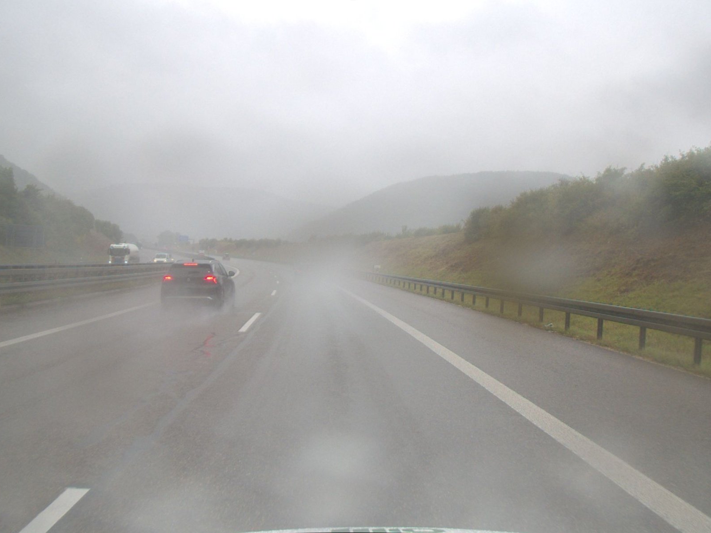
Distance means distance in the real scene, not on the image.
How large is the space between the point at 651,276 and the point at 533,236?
23.1 metres

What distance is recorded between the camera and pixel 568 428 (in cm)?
681

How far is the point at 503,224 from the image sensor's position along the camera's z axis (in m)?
51.1

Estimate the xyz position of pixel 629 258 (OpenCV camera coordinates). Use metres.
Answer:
(10.29, -0.29, 27.01)

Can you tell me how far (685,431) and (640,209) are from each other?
84.9 ft

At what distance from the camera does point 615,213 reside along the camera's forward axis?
34.6 metres

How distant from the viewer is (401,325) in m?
18.2

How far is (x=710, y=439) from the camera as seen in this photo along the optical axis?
6.47 m

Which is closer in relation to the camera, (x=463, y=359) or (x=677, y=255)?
(x=463, y=359)

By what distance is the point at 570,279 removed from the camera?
97.3ft

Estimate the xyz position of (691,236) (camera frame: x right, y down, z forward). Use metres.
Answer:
(12.00, -1.01, 25.72)

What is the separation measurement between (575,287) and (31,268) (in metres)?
22.2

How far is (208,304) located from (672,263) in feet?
49.3

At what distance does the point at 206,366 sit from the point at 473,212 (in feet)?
175

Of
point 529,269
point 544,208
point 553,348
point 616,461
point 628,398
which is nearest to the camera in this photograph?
point 616,461

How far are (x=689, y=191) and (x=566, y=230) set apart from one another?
13.5m

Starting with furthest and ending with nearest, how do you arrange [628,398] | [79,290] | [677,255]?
[79,290] → [677,255] → [628,398]

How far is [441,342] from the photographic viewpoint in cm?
1398

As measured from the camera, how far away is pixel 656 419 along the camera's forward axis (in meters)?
7.30

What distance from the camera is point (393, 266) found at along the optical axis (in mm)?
61878

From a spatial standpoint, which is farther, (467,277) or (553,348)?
(467,277)

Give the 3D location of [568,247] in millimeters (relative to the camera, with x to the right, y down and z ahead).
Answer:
(10856, -933, 36610)

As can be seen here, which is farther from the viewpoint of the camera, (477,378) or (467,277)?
(467,277)
